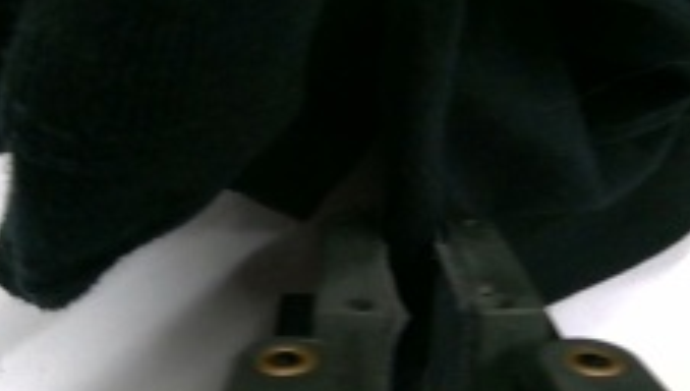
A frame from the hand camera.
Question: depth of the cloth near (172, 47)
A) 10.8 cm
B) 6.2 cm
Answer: B) 6.2 cm

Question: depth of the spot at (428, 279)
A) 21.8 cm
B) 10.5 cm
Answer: B) 10.5 cm

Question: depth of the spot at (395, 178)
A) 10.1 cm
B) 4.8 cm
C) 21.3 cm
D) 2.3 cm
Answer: A) 10.1 cm

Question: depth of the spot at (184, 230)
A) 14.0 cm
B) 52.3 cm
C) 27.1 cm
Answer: A) 14.0 cm

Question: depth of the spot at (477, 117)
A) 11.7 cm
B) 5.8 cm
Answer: A) 11.7 cm

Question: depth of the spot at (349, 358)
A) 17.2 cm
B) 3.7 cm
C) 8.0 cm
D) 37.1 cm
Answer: C) 8.0 cm

